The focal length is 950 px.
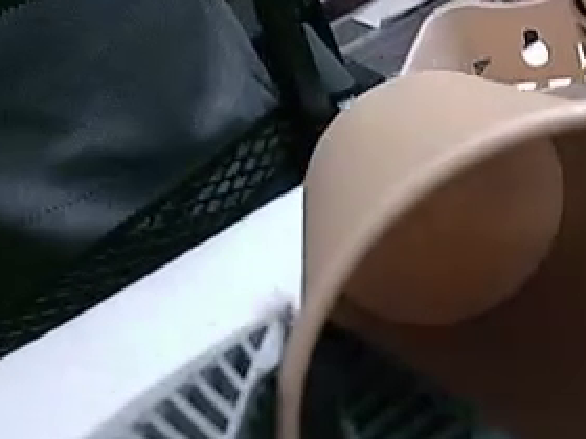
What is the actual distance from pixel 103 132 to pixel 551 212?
0.61 m

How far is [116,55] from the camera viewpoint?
0.72 metres

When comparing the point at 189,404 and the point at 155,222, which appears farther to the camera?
the point at 155,222

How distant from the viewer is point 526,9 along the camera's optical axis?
0.36 metres

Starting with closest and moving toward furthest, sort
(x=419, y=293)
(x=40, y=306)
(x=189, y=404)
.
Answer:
(x=189, y=404) → (x=419, y=293) → (x=40, y=306)

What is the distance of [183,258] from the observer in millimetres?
558

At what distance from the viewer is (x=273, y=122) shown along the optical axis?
2.561 ft

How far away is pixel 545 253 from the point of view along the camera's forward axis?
184 millimetres

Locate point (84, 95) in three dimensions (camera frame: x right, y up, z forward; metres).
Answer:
(-0.160, 0.096, 0.730)

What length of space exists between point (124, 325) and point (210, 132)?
28.1 cm

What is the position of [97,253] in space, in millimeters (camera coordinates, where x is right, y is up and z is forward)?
(-161, -28, 796)

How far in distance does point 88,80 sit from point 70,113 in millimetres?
31

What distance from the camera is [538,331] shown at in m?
0.17

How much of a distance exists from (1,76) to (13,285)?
189 millimetres

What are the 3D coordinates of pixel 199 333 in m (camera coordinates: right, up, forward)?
(-0.049, -0.060, 0.507)

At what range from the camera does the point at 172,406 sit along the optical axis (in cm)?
10.7

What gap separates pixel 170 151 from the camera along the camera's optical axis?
30.61 inches

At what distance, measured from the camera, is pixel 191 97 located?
0.76m

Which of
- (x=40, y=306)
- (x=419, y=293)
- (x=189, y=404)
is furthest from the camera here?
(x=40, y=306)

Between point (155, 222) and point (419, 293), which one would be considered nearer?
point (419, 293)
